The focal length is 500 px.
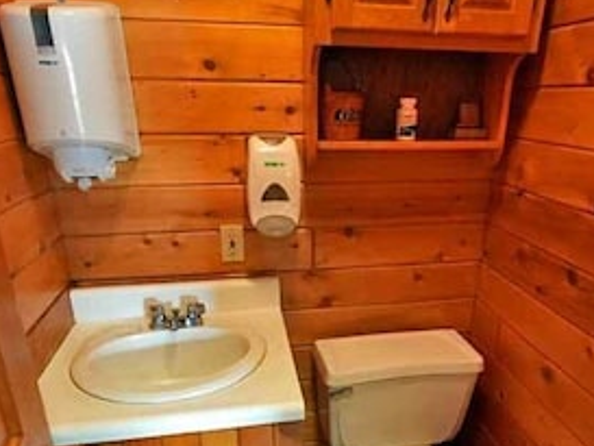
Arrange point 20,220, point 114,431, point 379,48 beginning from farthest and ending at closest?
point 379,48 → point 20,220 → point 114,431

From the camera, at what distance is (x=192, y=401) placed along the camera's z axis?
3.44 feet

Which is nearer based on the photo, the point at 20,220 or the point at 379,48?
the point at 20,220

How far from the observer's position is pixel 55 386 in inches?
44.8

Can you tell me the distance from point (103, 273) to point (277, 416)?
0.71 m

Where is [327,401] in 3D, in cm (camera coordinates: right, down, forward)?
(10, 54, 142)

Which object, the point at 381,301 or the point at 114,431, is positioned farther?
the point at 381,301

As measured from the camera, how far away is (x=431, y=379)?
4.62 ft

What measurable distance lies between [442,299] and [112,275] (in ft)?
3.41

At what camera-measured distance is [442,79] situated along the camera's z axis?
1494 millimetres

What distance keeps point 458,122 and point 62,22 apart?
1007 mm

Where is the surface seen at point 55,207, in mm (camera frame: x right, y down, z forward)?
(-634, -22, 1413)

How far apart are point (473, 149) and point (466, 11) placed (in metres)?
0.35

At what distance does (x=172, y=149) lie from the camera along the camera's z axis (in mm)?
1417

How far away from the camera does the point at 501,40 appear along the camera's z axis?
1.27m

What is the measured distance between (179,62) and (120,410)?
0.86m

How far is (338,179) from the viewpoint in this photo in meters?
1.50

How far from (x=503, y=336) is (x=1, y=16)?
1.49 metres

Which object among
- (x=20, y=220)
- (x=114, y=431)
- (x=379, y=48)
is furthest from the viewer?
(x=379, y=48)

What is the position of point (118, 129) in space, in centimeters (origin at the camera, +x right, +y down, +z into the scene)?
(-39, -20, 122)

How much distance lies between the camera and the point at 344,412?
1.40 metres

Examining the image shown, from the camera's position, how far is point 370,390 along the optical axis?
1.39 meters

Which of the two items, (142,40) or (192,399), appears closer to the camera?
(192,399)
